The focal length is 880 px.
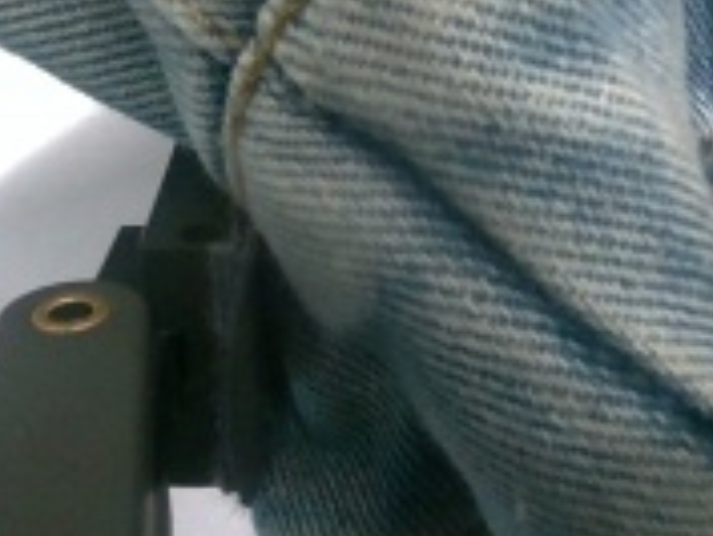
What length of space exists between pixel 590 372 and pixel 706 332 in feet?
0.04

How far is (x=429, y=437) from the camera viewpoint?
0.288 feet

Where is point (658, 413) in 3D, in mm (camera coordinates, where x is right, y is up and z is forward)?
(24, -12, 71)

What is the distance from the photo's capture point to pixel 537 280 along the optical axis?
70 mm

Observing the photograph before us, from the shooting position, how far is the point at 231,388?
86 millimetres

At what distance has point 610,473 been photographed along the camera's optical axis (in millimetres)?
71

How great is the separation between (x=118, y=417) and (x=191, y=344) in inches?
0.75

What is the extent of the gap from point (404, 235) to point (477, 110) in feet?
0.04

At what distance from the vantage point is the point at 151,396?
0.229 feet

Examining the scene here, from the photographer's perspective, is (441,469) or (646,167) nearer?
(646,167)

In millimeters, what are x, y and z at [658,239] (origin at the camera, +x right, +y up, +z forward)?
(24, 2, 70)

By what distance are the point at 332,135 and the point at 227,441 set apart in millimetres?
34

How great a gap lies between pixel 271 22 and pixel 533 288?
0.03m

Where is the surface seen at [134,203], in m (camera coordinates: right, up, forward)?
(-0.058, 0.017, 0.227)

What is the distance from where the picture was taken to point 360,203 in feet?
0.24

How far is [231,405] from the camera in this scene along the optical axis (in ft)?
0.28

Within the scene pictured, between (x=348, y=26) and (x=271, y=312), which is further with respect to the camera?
(x=271, y=312)

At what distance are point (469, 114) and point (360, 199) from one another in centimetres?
1.2

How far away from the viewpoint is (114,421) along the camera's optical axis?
0.07 meters

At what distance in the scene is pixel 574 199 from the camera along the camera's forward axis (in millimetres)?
68

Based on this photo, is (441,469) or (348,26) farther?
(441,469)
